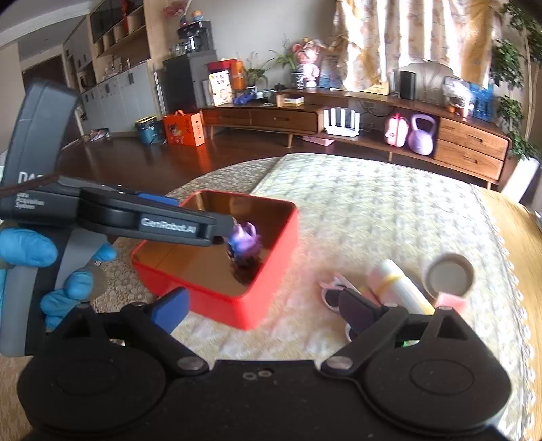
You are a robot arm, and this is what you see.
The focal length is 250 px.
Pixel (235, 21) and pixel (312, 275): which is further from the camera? pixel (235, 21)
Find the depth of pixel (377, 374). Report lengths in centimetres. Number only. 4.9
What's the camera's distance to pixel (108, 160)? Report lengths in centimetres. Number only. 240.2
